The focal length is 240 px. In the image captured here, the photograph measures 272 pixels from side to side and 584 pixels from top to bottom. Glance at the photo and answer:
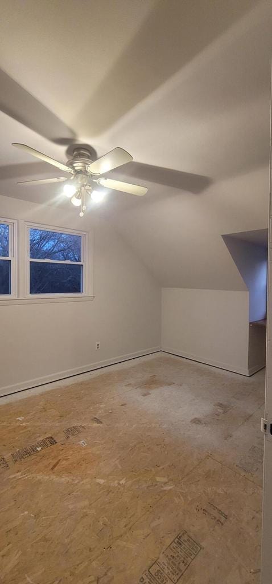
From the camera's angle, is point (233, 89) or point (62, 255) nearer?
point (233, 89)

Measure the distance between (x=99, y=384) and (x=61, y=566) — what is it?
2.15m

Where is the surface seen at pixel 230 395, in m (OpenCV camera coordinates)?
(1.23, 1.34, 3.08)

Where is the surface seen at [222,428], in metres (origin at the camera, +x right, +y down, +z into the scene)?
(0.87, 1.37, 2.39)

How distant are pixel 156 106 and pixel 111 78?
1.04ft

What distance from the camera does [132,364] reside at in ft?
13.7

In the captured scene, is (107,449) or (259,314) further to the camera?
(259,314)

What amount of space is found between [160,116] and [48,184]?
162 cm

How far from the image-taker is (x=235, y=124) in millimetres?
1523

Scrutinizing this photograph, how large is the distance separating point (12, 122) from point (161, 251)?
2663 millimetres

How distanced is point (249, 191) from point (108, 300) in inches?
103

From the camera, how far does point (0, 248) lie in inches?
117

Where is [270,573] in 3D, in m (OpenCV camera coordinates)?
(0.52, 1.08, 0.91)

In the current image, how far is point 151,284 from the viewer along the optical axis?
4.73m

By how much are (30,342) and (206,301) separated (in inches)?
115

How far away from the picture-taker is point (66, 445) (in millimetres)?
2098

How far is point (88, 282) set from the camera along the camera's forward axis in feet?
12.4

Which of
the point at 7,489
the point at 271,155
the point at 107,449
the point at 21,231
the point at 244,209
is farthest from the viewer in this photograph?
the point at 21,231

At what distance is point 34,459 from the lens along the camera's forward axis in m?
1.93

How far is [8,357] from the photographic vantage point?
3.00 metres

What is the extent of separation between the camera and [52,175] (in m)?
2.48

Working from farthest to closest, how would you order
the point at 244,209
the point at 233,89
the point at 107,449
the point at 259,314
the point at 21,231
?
the point at 259,314, the point at 21,231, the point at 244,209, the point at 107,449, the point at 233,89

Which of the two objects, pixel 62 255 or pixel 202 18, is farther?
pixel 62 255
